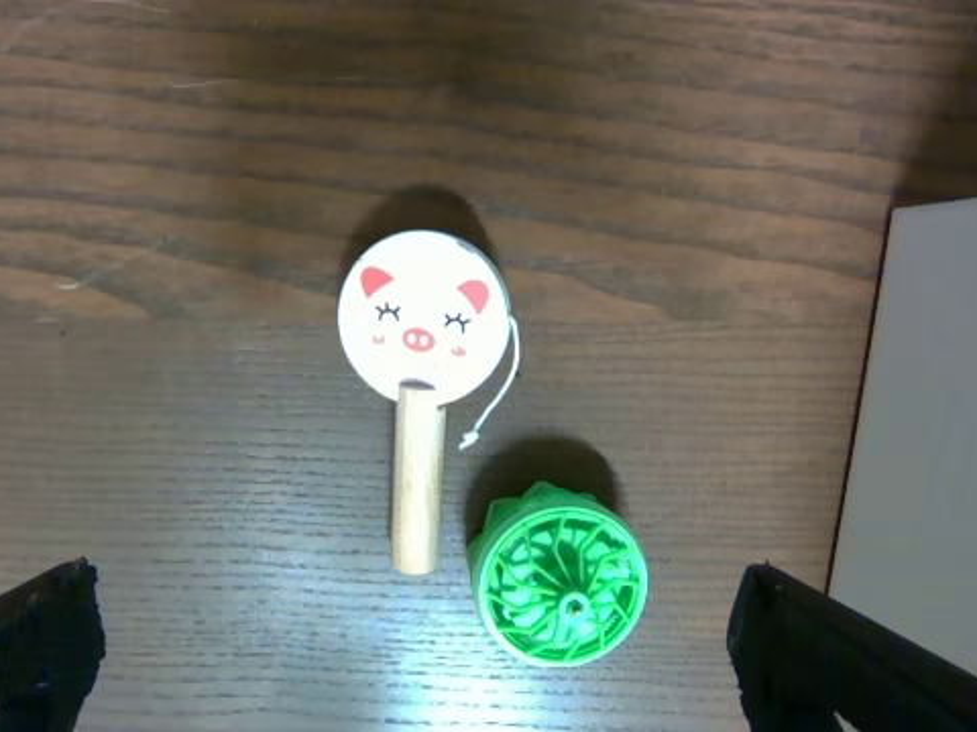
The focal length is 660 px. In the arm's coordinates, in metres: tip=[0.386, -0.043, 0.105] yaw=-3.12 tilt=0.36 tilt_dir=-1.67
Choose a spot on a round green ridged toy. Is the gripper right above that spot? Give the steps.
Round green ridged toy: pixel (556, 560)
Spot straight below the gripper: (385, 436)
Gap right in the image ≈ 0.049 m
Gap up in the image ≈ -0.031 m
Image right, in the arm's axes = (cos(yaw), sin(yaw)) = (cos(-3.12), sin(-3.12)) = (-1.000, -0.022)
Image up, in the arm's axes = (-sin(yaw), cos(yaw)) = (0.022, -1.000)
Move = gap right × image right + gap up × image up = 0.049 × (-1.000, -0.022) + (-0.031) × (0.022, -1.000) = (-0.050, 0.030) m
Goal = tip + move = (0.386, -0.043) + (-0.050, 0.030) = (0.336, -0.013) m
Length of the move = √((-0.050)² + 0.030²) = 0.058 m
Lined up (within 0.02 m)? 0.058 ≥ 0.02, so no
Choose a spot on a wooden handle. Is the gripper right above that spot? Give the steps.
Wooden handle: pixel (422, 415)
Spot straight below the gripper: (385, 436)
Gap right in the image ≈ 0.010 m
Gap up in the image ≈ 0.010 m
Image right, in the arm's axes = (cos(yaw), sin(yaw)) = (cos(-3.12), sin(-3.12)) = (-1.000, -0.022)
Image up, in the arm's axes = (-sin(yaw), cos(yaw)) = (0.022, -1.000)
Move = gap right × image right + gap up × image up = 0.010 × (-1.000, -0.022) + 0.010 × (0.022, -1.000) = (-0.010, -0.010) m
Goal = tip + move = (0.386, -0.043) + (-0.010, -0.010) = (0.376, -0.053) m
Length of the move = √((-0.010)² + (-0.010)²) = 0.014 m
Lined up (within 0.02 m)? 0.014 < 0.02, so yes
